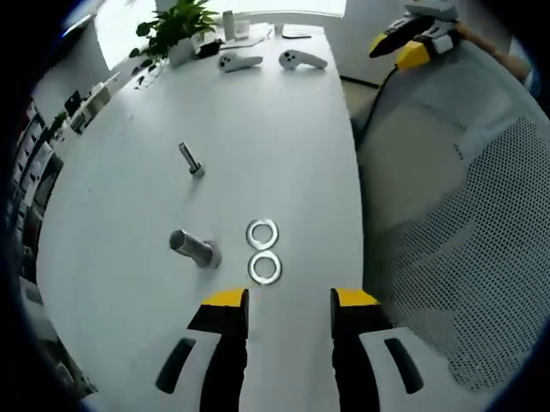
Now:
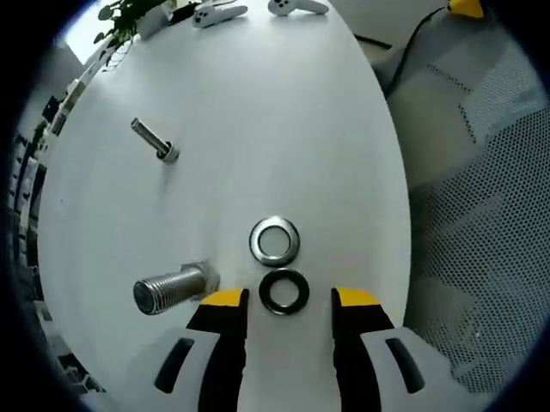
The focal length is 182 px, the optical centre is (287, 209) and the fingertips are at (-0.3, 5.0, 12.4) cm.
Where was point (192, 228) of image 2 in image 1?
[208, 222]
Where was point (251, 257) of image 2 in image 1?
[245, 242]
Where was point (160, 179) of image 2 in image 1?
[187, 189]
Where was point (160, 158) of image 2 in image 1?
[191, 173]
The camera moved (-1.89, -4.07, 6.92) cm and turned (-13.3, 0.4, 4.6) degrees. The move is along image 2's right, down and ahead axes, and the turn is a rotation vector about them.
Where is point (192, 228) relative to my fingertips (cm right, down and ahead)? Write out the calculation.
In image 1: (208, 222)
Lens distortion: small
Without the rotation = (208, 222) rotated by (13.3, -0.4, -4.6) degrees = (206, 186)
Disparity in y = 186 - 228 = -42 px
Pixels from centre = 186 - 209 = -23 px
Depth = (focal length * move down - pixels from centre * move ahead) / disparity = (182 * (-4.07) - (-23) * 6.92) / (-42) = (-740.74 - (-159.16)) / (-42) = -581.58 / (-42) = 13.8 cm
Right of the camera: about -7.9 cm
Down from the camera: about 1.6 cm
Offset = (right, down, depth) - fingertips = (-7.9, 1.6, 13.8) - (-0.3, 5.0, 12.4) = (-7.6, -3.4, 1.4) cm
Would the fingertips close on that exact spot? no
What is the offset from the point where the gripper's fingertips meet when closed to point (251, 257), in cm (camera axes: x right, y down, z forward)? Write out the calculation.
In image 1: (245, 242)
Lens distortion: small
Without the rotation = (245, 242) rotated by (13.3, -0.4, -4.6) degrees = (245, 203)
Disparity in y = 203 - 257 = -54 px
Pixels from centre = 203 - 209 = -6 px
Depth = (focal length * move down - pixels from centre * move ahead) / disparity = (182 * (-4.07) - (-6) * 6.92) / (-54) = (-740.74 - (-41.52)) / (-54) = -699.22 / (-54) = 12.9 cm
Right of the camera = (x - centre x) * depth / focal length = (251 - 287) * 12.9 / 182 = -2.6 cm
Down from the camera = (y - centre y) * depth / focal length = (257 - 209) * 12.9 / 182 = 3.4 cm
Offset = (right, down, depth) - fingertips = (-2.6, 3.4, 12.9) - (-0.3, 5.0, 12.4) = (-2.3, -1.6, 0.5) cm
Would the fingertips close on that exact spot? maybe
